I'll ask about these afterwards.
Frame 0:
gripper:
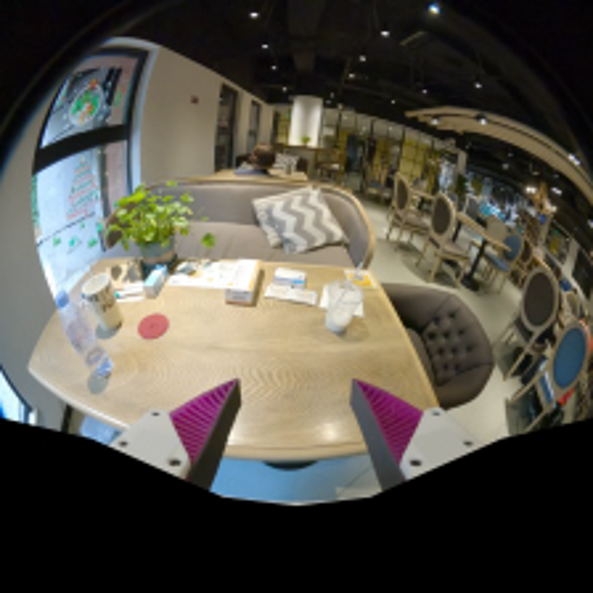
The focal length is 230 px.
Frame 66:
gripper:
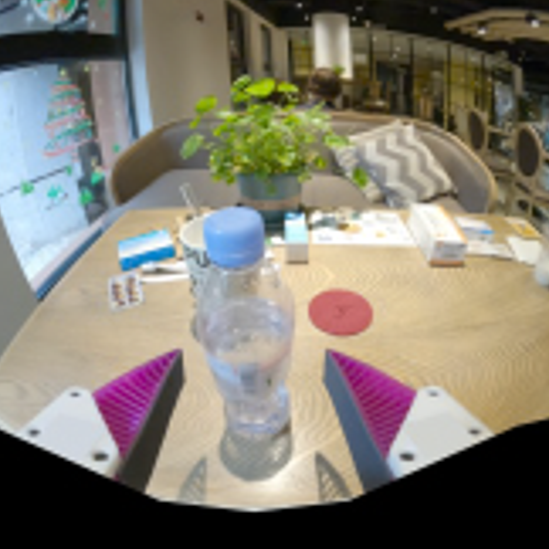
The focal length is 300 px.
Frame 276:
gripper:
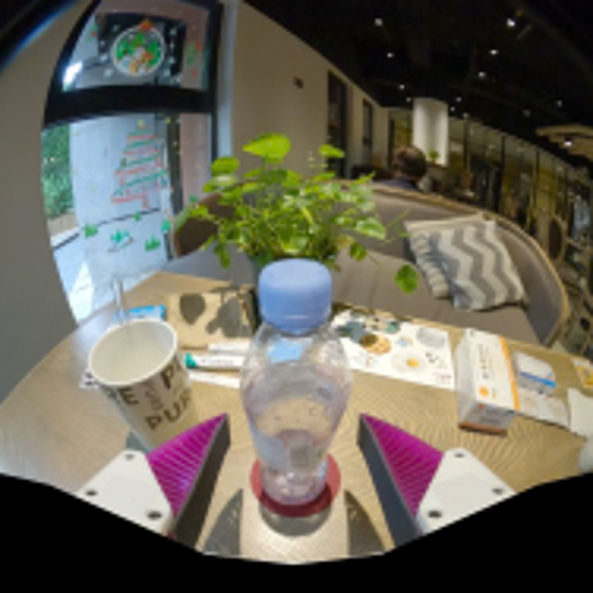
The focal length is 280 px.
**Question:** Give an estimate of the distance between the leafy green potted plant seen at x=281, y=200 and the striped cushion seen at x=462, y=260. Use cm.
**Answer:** 91.1cm.

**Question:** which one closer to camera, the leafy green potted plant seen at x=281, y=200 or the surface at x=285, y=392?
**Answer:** The surface at x=285, y=392.

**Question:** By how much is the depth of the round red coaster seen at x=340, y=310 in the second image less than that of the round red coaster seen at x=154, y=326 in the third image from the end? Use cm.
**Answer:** 9.9cm.

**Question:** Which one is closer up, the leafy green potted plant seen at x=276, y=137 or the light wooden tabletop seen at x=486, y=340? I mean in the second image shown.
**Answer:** The light wooden tabletop.

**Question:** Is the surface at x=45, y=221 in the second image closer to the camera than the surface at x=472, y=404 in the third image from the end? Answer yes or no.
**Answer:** Yes.

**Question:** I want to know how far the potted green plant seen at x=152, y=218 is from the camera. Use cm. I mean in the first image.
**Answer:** 56.0cm.

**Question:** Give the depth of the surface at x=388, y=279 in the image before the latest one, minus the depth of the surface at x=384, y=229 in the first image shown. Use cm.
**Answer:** -320.7cm.

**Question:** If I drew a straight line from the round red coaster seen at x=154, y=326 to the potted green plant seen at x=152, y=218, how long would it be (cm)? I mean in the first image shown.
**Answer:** 32.2cm.

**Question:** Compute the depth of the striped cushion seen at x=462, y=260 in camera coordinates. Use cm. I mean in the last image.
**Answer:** 97.2cm.

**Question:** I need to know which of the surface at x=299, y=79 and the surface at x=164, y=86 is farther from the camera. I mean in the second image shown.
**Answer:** The surface at x=299, y=79.

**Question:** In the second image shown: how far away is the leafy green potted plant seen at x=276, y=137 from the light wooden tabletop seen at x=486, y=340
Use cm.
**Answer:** 47.9cm.

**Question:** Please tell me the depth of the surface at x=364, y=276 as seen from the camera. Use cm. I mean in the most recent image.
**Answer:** 114.4cm.

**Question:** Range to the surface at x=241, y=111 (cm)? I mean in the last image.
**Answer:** 152.1cm.

